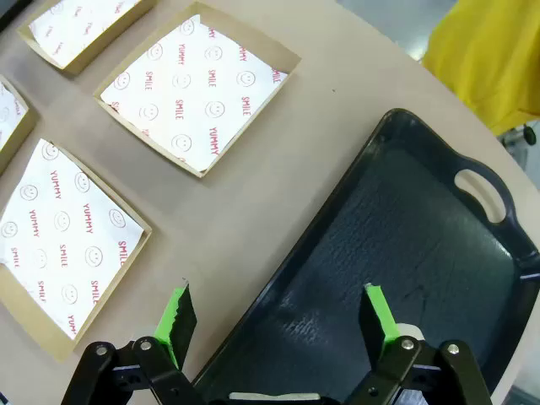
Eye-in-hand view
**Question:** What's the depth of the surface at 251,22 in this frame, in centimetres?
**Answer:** The range from the camera to the surface at 251,22 is 29.0 centimetres.

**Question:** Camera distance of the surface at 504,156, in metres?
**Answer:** The surface at 504,156 is at a depth of 0.312 metres.

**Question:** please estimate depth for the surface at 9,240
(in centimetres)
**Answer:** In this image, the depth of the surface at 9,240 is roughly 21.9 centimetres.

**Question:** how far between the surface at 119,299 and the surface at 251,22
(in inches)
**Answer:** A string stretched from the surface at 119,299 to the surface at 251,22 would measure 12.0 inches.

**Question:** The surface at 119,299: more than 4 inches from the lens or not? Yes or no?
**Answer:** Yes

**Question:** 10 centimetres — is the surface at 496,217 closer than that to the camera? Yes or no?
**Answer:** No

